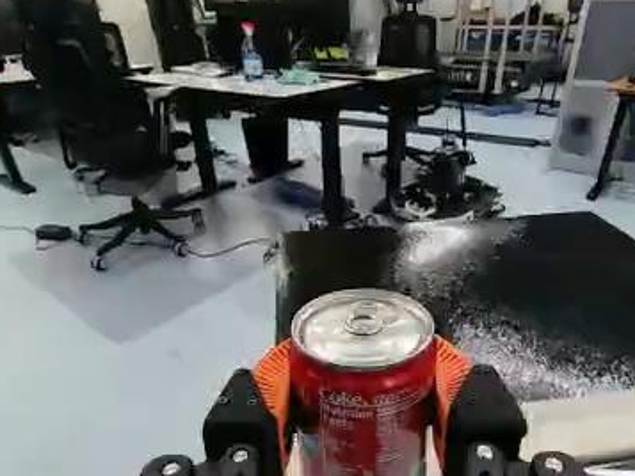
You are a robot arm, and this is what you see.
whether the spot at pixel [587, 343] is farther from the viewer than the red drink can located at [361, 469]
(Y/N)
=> Y.
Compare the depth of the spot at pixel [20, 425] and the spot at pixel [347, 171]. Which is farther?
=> spot at pixel [347, 171]
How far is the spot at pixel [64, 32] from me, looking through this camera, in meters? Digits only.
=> 1.69
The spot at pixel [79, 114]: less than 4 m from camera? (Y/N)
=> Y.
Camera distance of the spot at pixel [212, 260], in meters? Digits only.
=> 2.21
